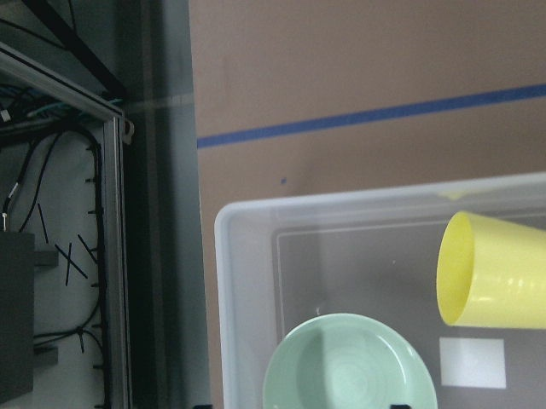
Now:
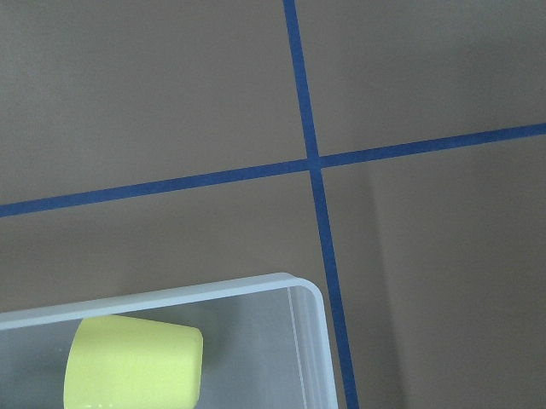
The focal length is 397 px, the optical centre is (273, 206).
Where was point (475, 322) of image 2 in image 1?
out of view
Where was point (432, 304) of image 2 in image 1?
out of view
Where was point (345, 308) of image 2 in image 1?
out of view
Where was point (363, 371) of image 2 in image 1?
out of view
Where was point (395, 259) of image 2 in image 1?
out of view
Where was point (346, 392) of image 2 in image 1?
out of view
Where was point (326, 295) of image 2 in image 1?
out of view
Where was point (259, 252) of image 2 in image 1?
out of view
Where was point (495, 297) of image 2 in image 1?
out of view
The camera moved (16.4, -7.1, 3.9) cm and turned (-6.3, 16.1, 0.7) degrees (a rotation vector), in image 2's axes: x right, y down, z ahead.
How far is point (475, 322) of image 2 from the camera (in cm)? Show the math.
Same point in image 1: out of view, so can't triangulate
Depth ≈ 33.4 cm
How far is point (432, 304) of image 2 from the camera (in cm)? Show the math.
Same point in image 1: out of view, so can't triangulate
Depth ≈ 33.4 cm
